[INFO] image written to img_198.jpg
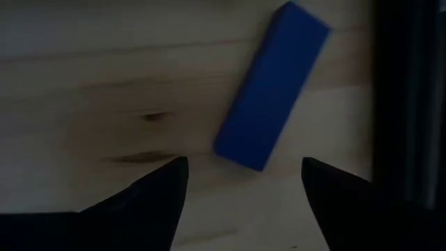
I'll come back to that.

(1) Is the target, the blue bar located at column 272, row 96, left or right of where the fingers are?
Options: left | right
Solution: right
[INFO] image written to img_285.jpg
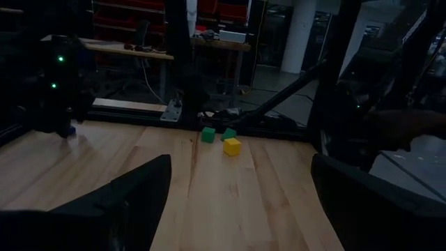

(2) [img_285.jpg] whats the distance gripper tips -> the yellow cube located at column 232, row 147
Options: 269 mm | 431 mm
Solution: 431 mm
